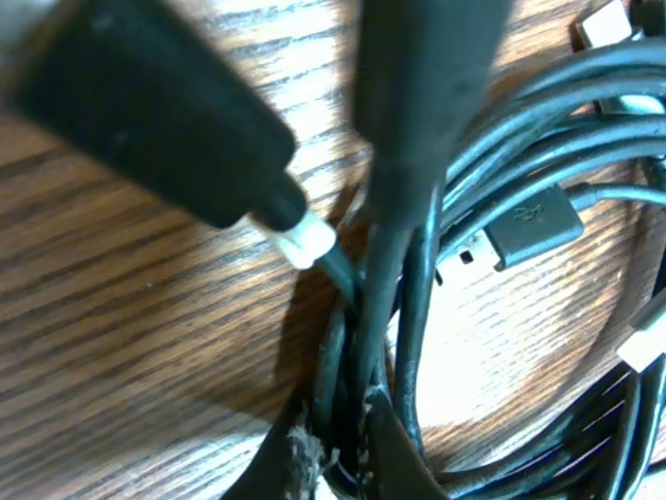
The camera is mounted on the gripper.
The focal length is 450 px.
Let me know the depth of point (21, 428). Use a full sentence.
The distance between the lens and point (21, 428) is 7.7 centimetres.
Compute the depth of point (508, 242) in camera coordinates. Use a full sentence.
The estimated depth of point (508, 242) from the camera is 8.7 centimetres.
Which of point (18, 243) or point (240, 399) is the shorter distance from the camera? Use a full sentence.
In the depth comparison of point (18, 243) and point (240, 399), the closer one is point (18, 243).
Which object, point (287, 436) or point (634, 289), has more distance to the camera? Use a full sentence.
Checking point (287, 436) against point (634, 289), the farther from the camera turns out to be point (634, 289).
how far apart point (634, 289) and point (287, 436)
Use a full sentence.
The estimated distance from point (287, 436) to point (634, 289) is 11.4 centimetres.
For this image, determine the depth of point (358, 240). Use a full sentence.
From where the picture was taken, point (358, 240) is about 8.7 centimetres away.
